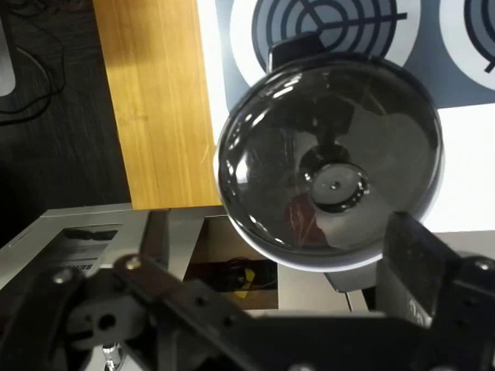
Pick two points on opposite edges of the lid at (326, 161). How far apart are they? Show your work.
True size: about 12.1 cm
Edge pixels: (248, 241), (411, 76)
Size in pixels = sqrt((411 - 248)^2 + (241 - 76)^2) = 232 px
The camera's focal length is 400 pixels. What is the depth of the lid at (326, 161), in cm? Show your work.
Depth = focal length * true size / size in pixels = 400 * 12.1 / 232 = 20.9 cm
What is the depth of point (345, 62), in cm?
19.1
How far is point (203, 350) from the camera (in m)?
0.084
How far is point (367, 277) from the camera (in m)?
0.235
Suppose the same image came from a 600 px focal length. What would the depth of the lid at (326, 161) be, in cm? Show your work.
Depth = focal length * true size / size in pixels = 600 * 12.1 / 232 = 31.3 cm
